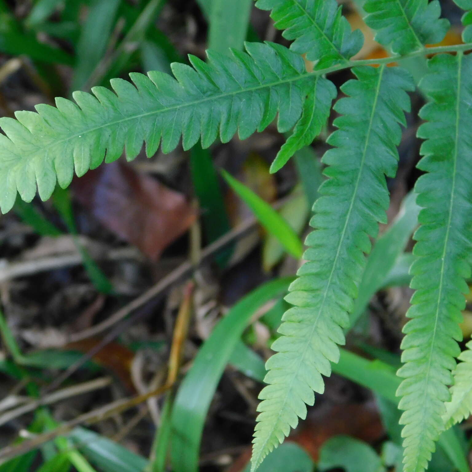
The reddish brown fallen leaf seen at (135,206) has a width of 26 millimeters.
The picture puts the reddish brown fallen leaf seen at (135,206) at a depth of 285 millimeters.
